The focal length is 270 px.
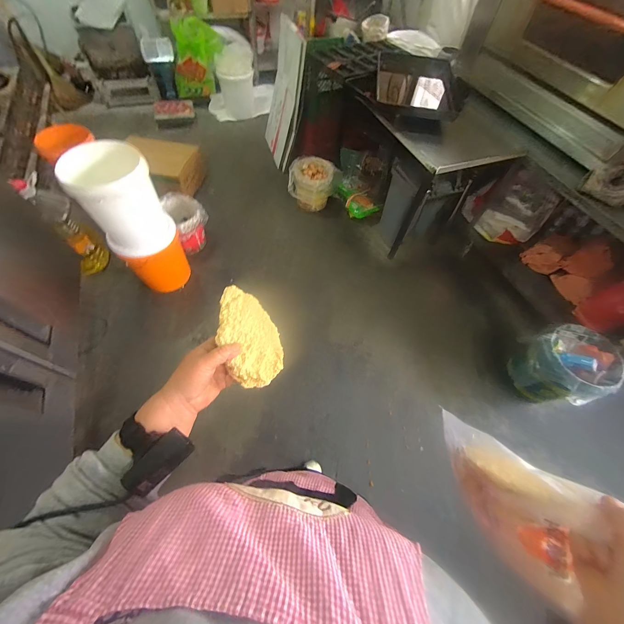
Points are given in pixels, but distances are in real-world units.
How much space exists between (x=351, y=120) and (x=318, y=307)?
57.50 inches

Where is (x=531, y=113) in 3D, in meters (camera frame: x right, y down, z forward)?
(1.150, -1.042, 1.436)

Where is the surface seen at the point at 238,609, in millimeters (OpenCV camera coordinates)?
(-45, 184, 169)

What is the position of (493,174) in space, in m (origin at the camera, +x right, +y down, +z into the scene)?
(1.133, -0.860, 1.713)

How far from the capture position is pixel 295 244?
191.2 cm

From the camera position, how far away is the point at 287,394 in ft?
4.462

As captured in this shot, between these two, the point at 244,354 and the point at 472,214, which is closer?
the point at 244,354

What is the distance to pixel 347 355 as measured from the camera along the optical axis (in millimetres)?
1485

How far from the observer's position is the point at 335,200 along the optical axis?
205.1cm

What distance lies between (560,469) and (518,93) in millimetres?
1945

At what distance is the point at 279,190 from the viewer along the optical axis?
2.258m

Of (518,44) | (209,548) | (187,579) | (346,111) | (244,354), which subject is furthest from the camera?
(346,111)

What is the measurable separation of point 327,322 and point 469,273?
1.027 m

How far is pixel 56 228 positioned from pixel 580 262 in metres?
2.752

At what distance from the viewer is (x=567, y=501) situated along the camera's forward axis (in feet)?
1.007

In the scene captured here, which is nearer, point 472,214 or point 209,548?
point 209,548

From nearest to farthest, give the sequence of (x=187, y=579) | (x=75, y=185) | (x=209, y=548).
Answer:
1. (x=187, y=579)
2. (x=209, y=548)
3. (x=75, y=185)

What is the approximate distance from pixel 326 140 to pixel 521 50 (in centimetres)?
119.8

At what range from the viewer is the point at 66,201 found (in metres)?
1.423

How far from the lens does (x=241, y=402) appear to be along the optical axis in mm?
1310

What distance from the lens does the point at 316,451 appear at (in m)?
1.259

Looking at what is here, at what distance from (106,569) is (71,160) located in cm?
143.2

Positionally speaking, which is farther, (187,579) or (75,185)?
(75,185)
